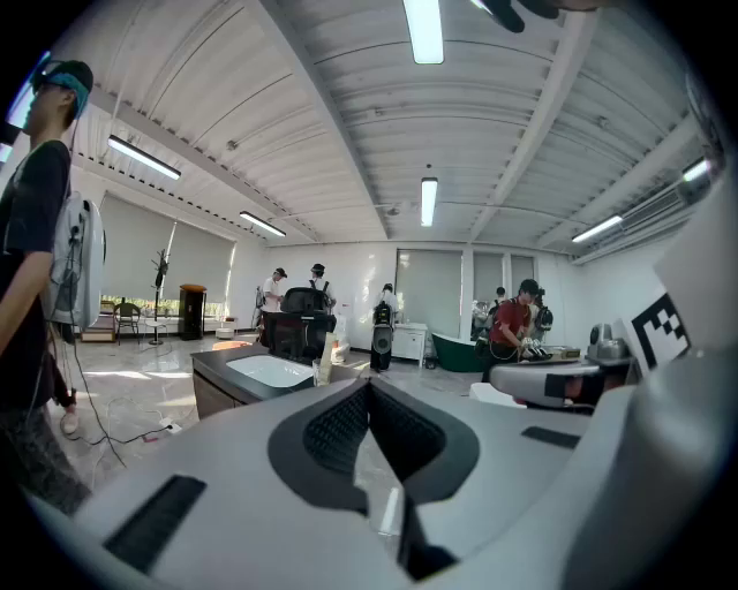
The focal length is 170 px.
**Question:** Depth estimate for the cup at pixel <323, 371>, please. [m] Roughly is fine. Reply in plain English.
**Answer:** It's roughly 0.7 m from the lens.

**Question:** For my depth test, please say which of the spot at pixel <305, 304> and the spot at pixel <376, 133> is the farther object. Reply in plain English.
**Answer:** I'd go with the spot at pixel <376, 133>.

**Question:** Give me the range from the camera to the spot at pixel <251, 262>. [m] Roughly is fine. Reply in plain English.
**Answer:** Around 4.4 m.

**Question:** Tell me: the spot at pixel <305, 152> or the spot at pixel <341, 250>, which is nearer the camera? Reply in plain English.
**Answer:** The spot at pixel <305, 152> is closer to the camera.

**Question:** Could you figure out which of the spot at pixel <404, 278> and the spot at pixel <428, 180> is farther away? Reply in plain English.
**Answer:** The spot at pixel <404, 278> is the more distant one.

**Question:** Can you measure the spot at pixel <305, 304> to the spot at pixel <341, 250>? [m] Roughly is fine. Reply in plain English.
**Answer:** Somewhere around 3.4 m.

